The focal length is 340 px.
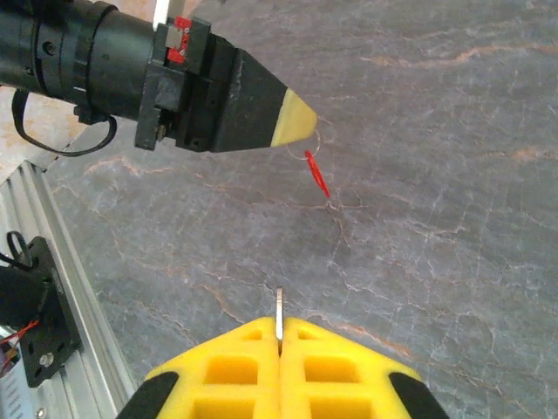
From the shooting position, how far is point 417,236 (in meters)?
0.257

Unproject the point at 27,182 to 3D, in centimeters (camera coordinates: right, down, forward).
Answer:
(-42.7, -4.0, 56.5)

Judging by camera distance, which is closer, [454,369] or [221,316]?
[454,369]

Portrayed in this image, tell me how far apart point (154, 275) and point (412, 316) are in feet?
0.835

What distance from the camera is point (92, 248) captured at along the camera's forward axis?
419 millimetres

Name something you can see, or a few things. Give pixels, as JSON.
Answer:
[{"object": "key", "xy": [279, 307]}, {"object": "keyring", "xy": [319, 175]}]

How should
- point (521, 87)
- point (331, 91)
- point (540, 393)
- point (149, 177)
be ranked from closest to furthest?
1. point (540, 393)
2. point (521, 87)
3. point (331, 91)
4. point (149, 177)

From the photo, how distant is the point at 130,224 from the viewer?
407 millimetres

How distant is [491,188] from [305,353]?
0.772ft

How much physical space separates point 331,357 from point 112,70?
0.176 metres

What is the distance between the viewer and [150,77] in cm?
15.8

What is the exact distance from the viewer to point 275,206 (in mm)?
326

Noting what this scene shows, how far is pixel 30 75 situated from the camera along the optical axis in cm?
17.1

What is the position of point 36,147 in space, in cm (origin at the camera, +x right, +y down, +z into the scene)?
(-44.0, -10.5, 60.3)

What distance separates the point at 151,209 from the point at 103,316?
0.413 feet

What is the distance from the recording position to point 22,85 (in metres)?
0.178

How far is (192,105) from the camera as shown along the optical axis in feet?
0.628

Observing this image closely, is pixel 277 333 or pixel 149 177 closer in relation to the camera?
pixel 277 333
